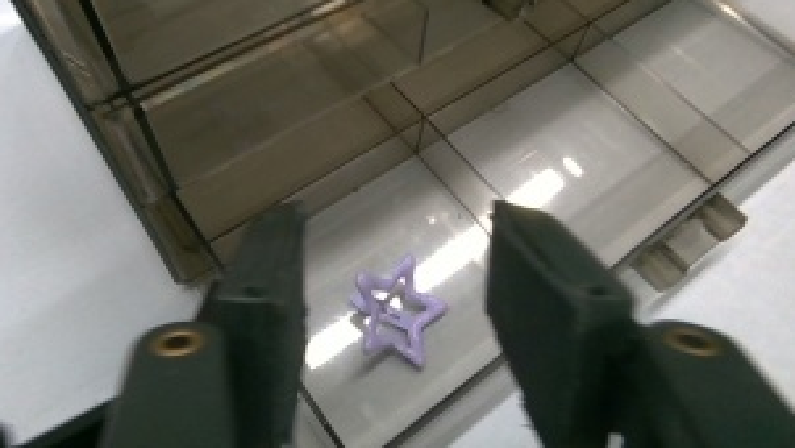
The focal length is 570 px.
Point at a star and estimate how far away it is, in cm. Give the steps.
Position in the image: (398, 314)
Edge pixels: (385, 350), (411, 256)
Size in the image = sqrt((411 - 385)^2 + (350 - 256)^2) = 98 px
Real size ≈ 2.8 cm
Depth = focal length * real size / size in the image = 570 * 2.8 / 98 = 16.3 cm
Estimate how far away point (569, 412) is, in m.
0.073
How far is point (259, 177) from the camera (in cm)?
14.6
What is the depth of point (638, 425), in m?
0.066
